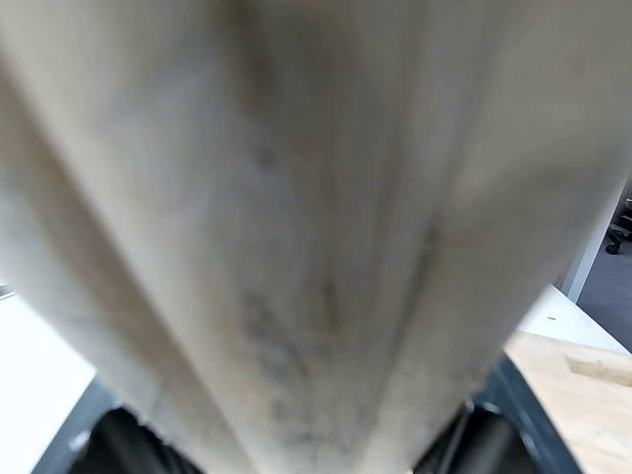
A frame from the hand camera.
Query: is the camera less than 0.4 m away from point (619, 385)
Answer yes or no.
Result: Yes
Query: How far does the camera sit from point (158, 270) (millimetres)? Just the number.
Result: 45
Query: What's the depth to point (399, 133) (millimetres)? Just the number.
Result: 39
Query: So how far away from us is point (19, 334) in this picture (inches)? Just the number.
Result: 10
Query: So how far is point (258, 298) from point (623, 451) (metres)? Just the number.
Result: 0.23
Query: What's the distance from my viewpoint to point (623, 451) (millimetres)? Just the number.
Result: 152
